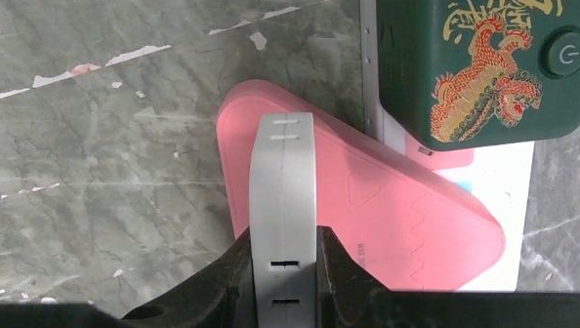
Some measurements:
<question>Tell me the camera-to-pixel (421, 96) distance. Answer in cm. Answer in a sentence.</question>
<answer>Pixel (421, 96) sits 12.8 cm from the camera.</answer>
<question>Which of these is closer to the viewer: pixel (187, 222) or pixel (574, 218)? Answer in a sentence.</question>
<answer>Between pixel (187, 222) and pixel (574, 218), the one closer to the camera is pixel (187, 222).</answer>
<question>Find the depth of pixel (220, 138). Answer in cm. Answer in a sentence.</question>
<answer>Relative to the camera, pixel (220, 138) sits at a depth of 16.1 cm.</answer>
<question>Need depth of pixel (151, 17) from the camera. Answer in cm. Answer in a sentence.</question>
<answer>The depth of pixel (151, 17) is 16.6 cm.</answer>
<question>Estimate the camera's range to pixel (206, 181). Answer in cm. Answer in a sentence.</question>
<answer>From the lens, pixel (206, 181) is about 19.3 cm away.</answer>
